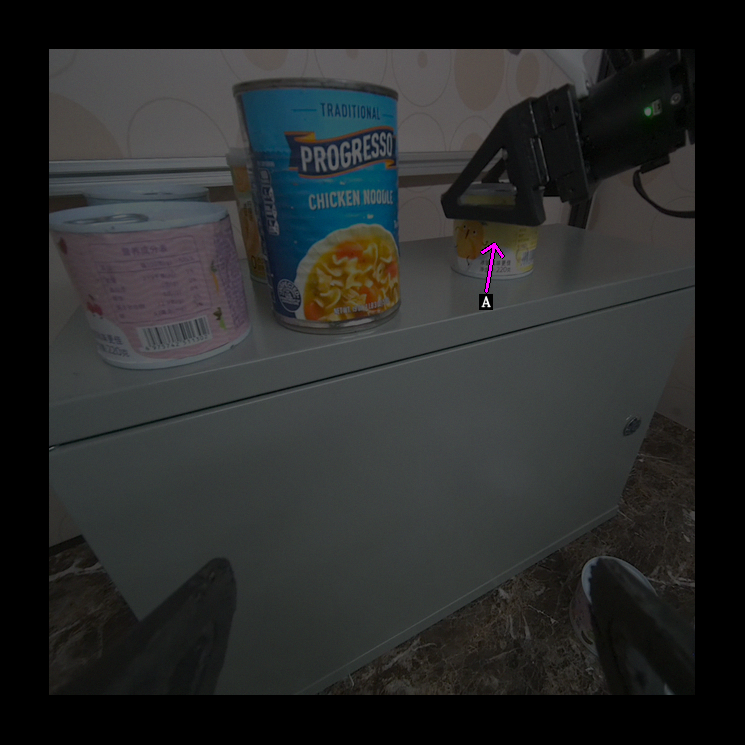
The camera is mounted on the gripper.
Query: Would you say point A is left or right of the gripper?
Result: Should be right.
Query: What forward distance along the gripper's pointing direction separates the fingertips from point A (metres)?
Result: I'd say 0.234 m.
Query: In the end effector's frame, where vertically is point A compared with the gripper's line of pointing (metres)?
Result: Point A is 0.044 m up.
